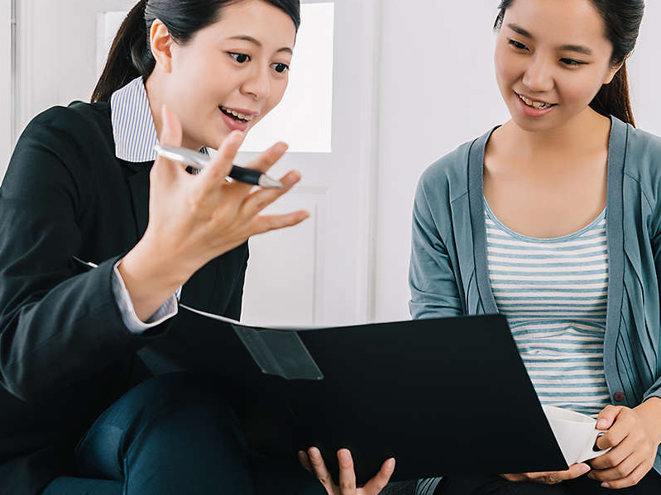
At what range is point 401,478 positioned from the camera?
1026 mm

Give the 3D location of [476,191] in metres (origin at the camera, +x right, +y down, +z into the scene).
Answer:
(0.23, -0.09, 1.37)

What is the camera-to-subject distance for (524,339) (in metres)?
1.30

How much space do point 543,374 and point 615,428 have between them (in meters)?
0.20

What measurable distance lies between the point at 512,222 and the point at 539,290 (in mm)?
122

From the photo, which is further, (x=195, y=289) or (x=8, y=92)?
(x=8, y=92)

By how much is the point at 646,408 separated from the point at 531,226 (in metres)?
0.34

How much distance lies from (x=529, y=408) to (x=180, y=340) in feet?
1.19

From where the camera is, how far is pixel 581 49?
1217mm

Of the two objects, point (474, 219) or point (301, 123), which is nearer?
point (474, 219)

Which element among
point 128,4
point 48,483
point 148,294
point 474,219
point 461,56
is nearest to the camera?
point 148,294

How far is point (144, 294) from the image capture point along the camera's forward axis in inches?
30.4

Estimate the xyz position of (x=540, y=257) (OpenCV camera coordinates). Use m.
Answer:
(0.32, 0.02, 1.31)

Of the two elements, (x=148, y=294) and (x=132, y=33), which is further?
(x=132, y=33)

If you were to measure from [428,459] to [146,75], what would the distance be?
0.64m

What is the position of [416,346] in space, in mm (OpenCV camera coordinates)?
(82, 95, 821)

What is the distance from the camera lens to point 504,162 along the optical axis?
1403mm

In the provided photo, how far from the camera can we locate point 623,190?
4.23 ft

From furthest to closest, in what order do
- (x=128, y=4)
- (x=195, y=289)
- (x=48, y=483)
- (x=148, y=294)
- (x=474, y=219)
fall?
(x=128, y=4) > (x=474, y=219) > (x=195, y=289) > (x=48, y=483) > (x=148, y=294)

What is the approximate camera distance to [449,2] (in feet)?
7.75

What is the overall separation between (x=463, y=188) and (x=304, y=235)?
3.97ft

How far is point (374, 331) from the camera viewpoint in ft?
2.64

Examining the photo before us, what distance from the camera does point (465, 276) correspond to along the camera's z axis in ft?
4.43
